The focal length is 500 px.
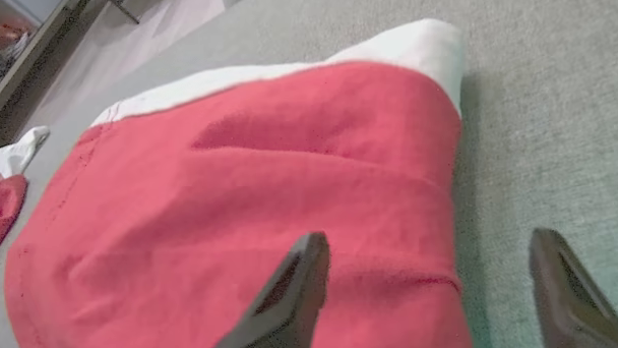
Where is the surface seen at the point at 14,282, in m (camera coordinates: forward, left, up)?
(0.191, 0.098, -0.037)

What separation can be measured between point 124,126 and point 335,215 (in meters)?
0.118

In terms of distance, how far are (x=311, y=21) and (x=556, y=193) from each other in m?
0.194

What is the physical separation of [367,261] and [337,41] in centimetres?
15.9

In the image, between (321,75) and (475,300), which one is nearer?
(475,300)

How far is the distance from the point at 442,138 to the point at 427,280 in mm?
45

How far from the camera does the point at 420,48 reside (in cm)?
15.8

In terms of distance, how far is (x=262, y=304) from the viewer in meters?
0.092

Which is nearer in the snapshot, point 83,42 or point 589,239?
point 589,239

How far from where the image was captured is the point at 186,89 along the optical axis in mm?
208

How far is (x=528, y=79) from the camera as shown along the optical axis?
15.8cm

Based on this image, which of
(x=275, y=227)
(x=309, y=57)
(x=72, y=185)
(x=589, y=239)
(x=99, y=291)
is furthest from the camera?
(x=309, y=57)

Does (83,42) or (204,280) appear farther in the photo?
(83,42)

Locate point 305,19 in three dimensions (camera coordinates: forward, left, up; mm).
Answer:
(297, 1, 87)

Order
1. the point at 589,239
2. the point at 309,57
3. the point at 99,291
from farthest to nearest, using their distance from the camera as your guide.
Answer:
1. the point at 309,57
2. the point at 99,291
3. the point at 589,239

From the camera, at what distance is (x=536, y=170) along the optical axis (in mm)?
138

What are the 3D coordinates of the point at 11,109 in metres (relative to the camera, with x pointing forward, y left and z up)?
(2.712, 1.377, 0.298)

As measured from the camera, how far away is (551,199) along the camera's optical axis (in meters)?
0.130

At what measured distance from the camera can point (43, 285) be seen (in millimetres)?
176

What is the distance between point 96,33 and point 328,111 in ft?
8.913

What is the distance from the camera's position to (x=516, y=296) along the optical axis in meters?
0.123

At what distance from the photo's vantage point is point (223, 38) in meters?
0.370

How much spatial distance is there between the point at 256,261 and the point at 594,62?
117 millimetres
